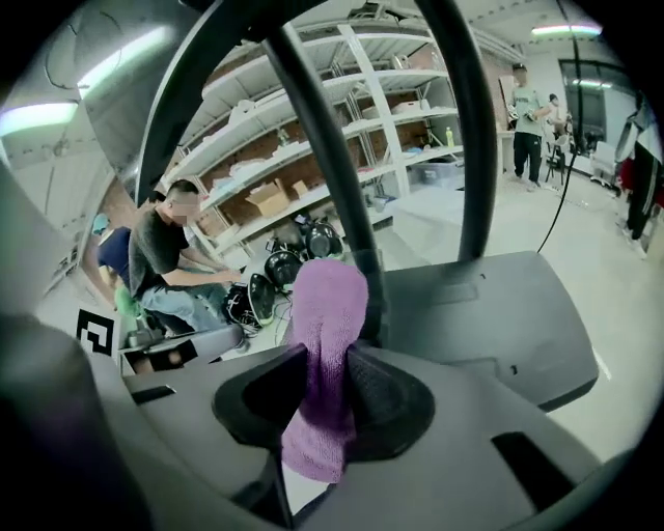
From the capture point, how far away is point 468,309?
0.557 ft

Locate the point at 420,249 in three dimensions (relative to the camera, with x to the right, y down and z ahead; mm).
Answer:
(691, -124, 1085)

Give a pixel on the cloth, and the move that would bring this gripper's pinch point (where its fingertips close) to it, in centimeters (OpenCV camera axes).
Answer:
[325,354], offset (0.4, 0.6, -1.1)

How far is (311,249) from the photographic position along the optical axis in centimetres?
129.9

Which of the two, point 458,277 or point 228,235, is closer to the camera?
point 458,277

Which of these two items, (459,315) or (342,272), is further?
(459,315)

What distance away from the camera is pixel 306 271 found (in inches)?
4.93

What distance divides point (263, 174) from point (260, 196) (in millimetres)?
728

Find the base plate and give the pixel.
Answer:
(489,312)

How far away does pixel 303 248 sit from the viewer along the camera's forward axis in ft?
5.00

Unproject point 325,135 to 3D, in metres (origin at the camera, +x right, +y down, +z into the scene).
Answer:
(-0.005, -0.170, 0.169)

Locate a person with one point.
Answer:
[166,258]

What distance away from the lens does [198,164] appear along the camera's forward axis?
110.9 cm

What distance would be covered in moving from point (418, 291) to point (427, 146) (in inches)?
77.51

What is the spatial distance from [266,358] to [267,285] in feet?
3.67

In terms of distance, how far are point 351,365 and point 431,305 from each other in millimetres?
169

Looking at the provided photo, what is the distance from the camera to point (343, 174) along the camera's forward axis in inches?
7.89

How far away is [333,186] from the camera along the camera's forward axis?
0.22 m

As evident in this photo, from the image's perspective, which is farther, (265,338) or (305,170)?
(305,170)

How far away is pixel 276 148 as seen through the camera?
1.48m
